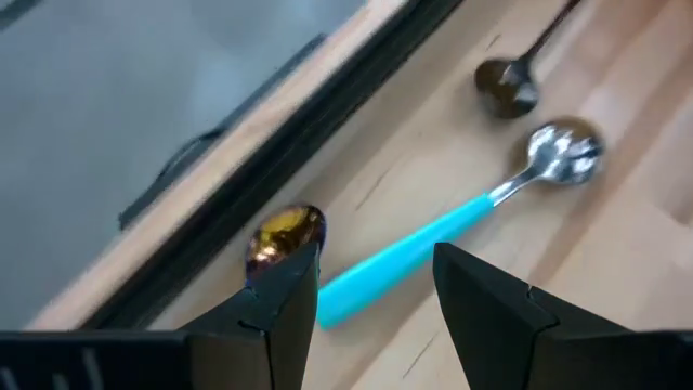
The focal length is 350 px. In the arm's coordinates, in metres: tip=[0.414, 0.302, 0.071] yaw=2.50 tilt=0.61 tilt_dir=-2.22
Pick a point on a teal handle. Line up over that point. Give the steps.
Teal handle: pixel (364, 283)
Spot straight below the gripper: (370, 269)
Error right in the picture ≈ -0.002 m
Error up in the picture ≈ -0.007 m
Picture right, in the arm's axes = (cos(yaw), sin(yaw)) = (cos(2.50), sin(2.50)) = (-0.801, 0.598)
Picture up, in the arm's axes = (-sin(yaw), cos(yaw)) = (-0.598, -0.801)
Move = error right × picture right + error up × picture up = -0.002 × (-0.801, 0.598) + (-0.007) × (-0.598, -0.801) = (0.006, 0.004) m
Target = tip + move = (0.414, 0.302) + (0.006, 0.004) = (0.420, 0.306) m
Length of the move = √(0.006² + 0.004²) = 0.007 m
Already lined up (within 0.02 m)? 0.007 < 0.02, so yes
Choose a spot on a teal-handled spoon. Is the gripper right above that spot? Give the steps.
Teal-handled spoon: pixel (566, 145)
Spot straight below the gripper: (370, 269)
Error right in the picture ≈ 0.107 m
Error up in the picture ≈ 0.065 m
Picture right, in the arm's axes = (cos(yaw), sin(yaw)) = (cos(2.50), sin(2.50)) = (-0.801, 0.598)
Picture up, in the arm's axes = (-sin(yaw), cos(yaw)) = (-0.598, -0.801)
Move = error right × picture right + error up × picture up = 0.107 × (-0.801, 0.598) + 0.065 × (-0.598, -0.801) = (-0.125, 0.012) m
Target = tip + move = (0.414, 0.302) + (-0.125, 0.012) = (0.289, 0.314) m
Length of the move = √((-0.125)² + 0.012²) = 0.126 m
Lined up (within 0.02 m)? 0.126 ≥ 0.02, so no
